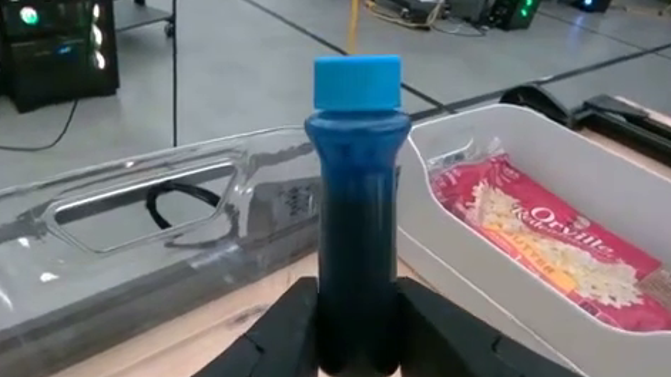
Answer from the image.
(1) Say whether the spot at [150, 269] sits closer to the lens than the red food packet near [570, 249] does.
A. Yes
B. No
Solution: A
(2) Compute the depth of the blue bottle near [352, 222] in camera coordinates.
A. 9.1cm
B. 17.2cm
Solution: A
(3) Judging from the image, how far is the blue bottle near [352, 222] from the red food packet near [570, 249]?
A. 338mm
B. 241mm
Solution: B
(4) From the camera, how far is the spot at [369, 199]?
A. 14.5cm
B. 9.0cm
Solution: B
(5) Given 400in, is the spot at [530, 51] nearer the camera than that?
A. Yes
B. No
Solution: A
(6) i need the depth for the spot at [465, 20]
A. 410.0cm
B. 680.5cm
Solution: A
